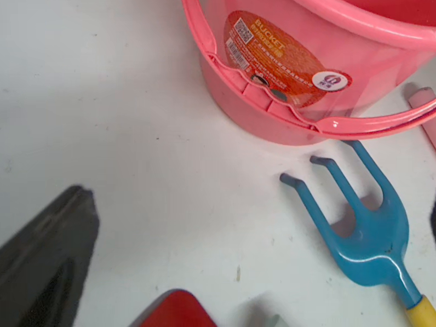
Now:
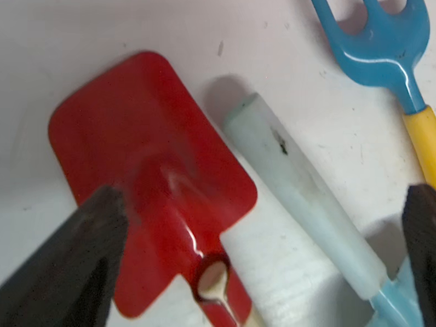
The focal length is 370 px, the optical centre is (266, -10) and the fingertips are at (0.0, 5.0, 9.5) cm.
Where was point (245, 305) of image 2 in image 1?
out of view
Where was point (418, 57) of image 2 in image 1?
[404, 248]
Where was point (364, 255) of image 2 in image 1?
out of view
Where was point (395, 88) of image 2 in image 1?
[393, 283]
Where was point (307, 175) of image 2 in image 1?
out of view
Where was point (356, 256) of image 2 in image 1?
out of view
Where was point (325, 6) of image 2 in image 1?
[318, 212]
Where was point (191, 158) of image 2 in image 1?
out of view
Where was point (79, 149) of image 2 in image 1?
out of view
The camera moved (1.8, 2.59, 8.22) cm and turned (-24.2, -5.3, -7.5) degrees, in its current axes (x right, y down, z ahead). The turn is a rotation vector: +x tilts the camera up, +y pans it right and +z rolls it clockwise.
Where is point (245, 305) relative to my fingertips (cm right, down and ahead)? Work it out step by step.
Same point in image 1: out of view, so can't triangulate
Depth by eye ≈ 15.8 cm
Right of the camera ≈ -0.9 cm
Down from the camera ≈ 12.6 cm
Offset = (right, down, depth) - fingertips = (-0.9, 12.6, 15.8) - (0.0, 5.0, 9.5) = (-0.9, 7.6, 6.3) cm
Between the fingers? no
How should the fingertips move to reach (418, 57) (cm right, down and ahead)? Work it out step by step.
Same point in image 1: (404, 248)
Lens distortion: small, but non-square pixels can throw off triangulation
Depth by eye ≈ 22.6 cm
Right of the camera ≈ 9.3 cm
Down from the camera ≈ 3.9 cm
Offset = (right, down, depth) - fingertips = (9.3, 3.9, 22.6) - (0.0, 5.0, 9.5) = (9.3, -1.1, 13.1) cm
Between the fingers? no
